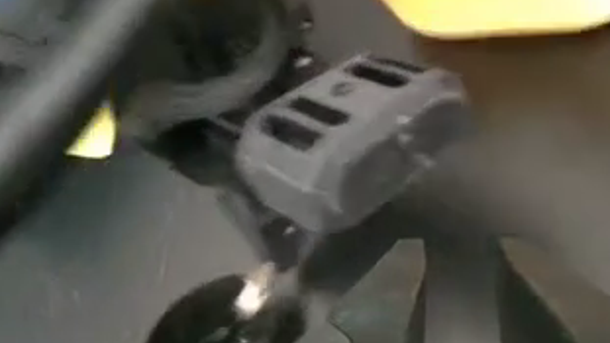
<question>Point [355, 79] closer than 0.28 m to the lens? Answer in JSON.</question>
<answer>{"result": true}</answer>
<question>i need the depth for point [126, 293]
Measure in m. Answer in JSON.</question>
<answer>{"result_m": 0.326}</answer>
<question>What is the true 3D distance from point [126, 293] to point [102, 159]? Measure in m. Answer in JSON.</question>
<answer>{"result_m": 0.093}</answer>
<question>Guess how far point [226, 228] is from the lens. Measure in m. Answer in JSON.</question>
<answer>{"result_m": 0.313}</answer>
